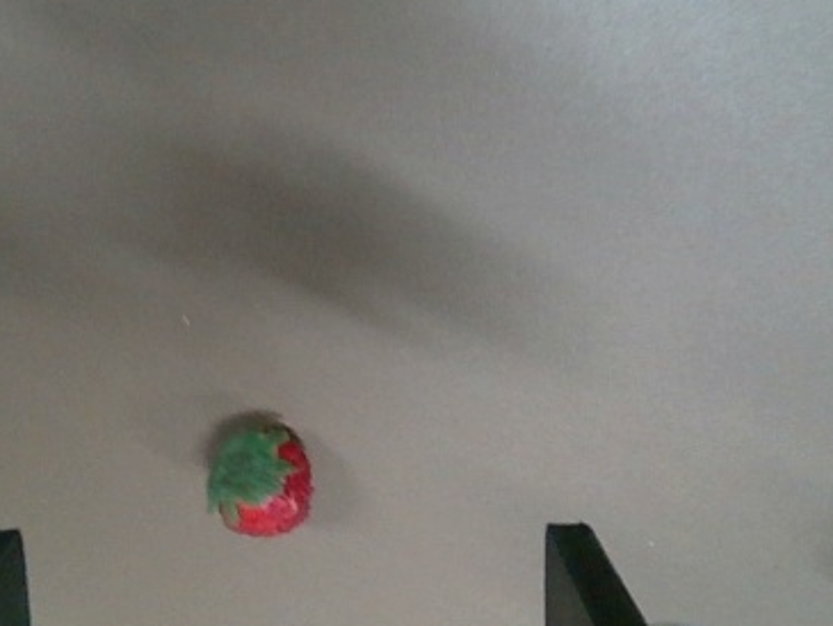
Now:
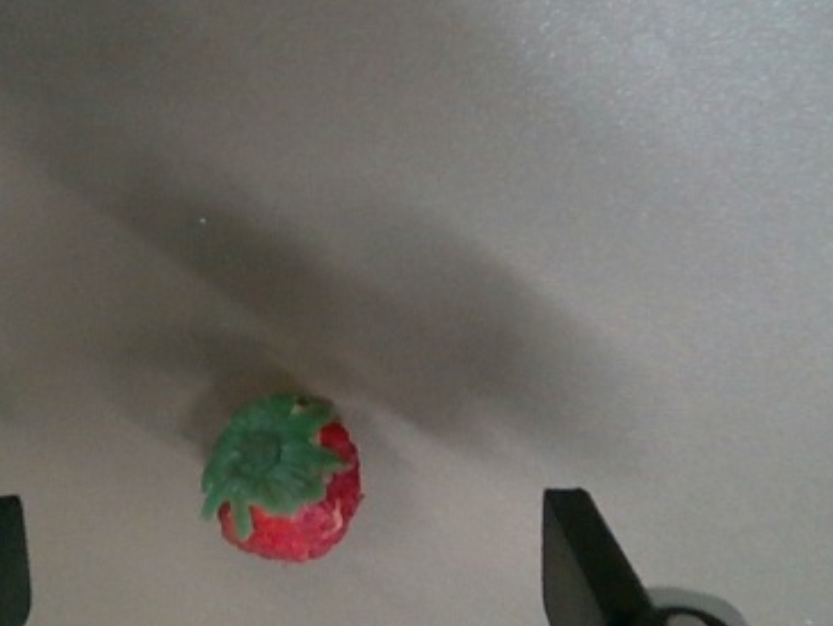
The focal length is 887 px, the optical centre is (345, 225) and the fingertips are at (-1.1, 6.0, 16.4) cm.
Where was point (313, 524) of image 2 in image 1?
[277, 509]
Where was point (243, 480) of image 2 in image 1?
[229, 486]
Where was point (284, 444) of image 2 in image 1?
[253, 459]
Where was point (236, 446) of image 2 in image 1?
[224, 465]
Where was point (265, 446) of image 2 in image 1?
[242, 463]
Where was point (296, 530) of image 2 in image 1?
[266, 515]
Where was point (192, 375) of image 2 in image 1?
[196, 422]
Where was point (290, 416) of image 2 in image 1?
[257, 441]
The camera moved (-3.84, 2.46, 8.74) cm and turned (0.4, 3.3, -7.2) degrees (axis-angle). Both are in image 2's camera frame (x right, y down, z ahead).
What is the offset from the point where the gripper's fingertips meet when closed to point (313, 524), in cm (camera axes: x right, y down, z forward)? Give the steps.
In image 1: (277, 509)
Lens distortion: small
Corrected for the turn = (277, 509) rotated by (-0.4, -3.3, 7.2) degrees = (189, 504)
Disparity in x = 189 - 313 = -124 px
Pixels from centre = 189 - 345 = -156 px
Depth = (focal length · move right - pixels from centre · move ahead) / disparity = (887 · (-3.84) - (-156) · 8.74) / (-124) = (-3406.08 - (-1363.44)) / (-124) = -2042.64 / (-124) = 16.5 cm
Right of the camera = (x - centre x) · depth / focal length = (313 - 345) · 16.5 / 887 = -0.6 cm
Down from the camera = (y - centre y) · depth / focal length = (524 - 225) · 16.5 / 887 = 5.6 cm
From the fingertips = (right, down, depth) - fingertips = (-0.6, 5.6, 16.5) - (-1.1, 6.0, 16.4) = (0.5, -0.4, 0.1) cm
Between the fingers? yes
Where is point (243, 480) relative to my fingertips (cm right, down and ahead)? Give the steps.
In image 1: (229, 486)
Lens distortion: small
Corrected for the turn = (229, 486) rotated by (-0.4, -3.3, 7.2) degrees = (144, 475)
Disparity in x = 144 - 243 = -99 px
Pixels from centre = 144 - 345 = -201 px
Depth = (focal length · move right - pixels from centre · move ahead) / disparity = (887 · (-3.84) - (-201) · 8.74) / (-99) = (-3406.08 - (-1756.74)) / (-99) = -1649.34 / (-99) = 16.7 cm
Right of the camera = (x - centre x) · depth / focal length = (243 - 345) · 16.7 / 887 = -1.9 cm
Down from the camera = (y - centre y) · depth / focal length = (480 - 225) · 16.7 / 887 = 4.8 cm
From the fingertips = (right, down, depth) - fingertips = (-1.9, 4.8, 16.7) - (-1.1, 6.0, 16.4) = (-0.8, -1.2, 0.3) cm
Between the fingers? maybe
